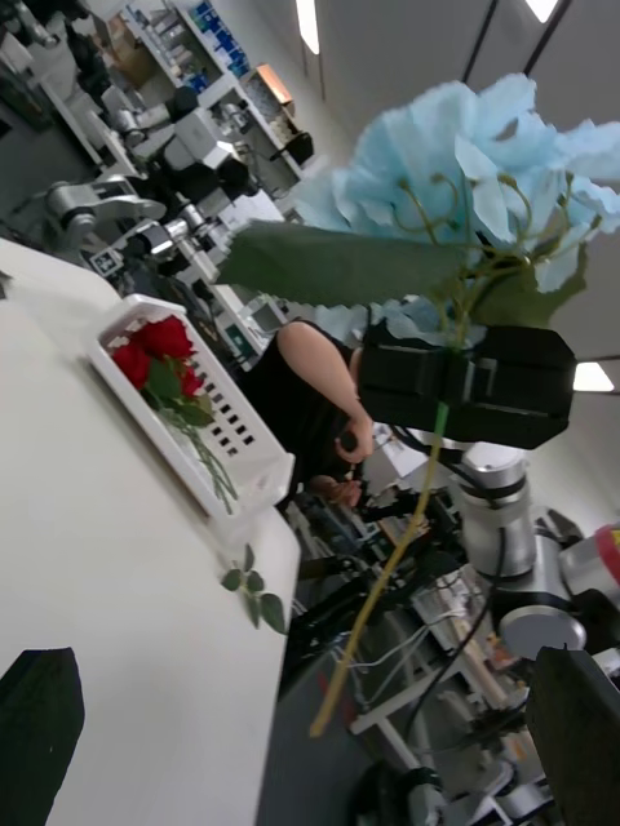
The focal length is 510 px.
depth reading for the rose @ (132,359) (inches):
29
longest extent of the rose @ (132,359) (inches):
2
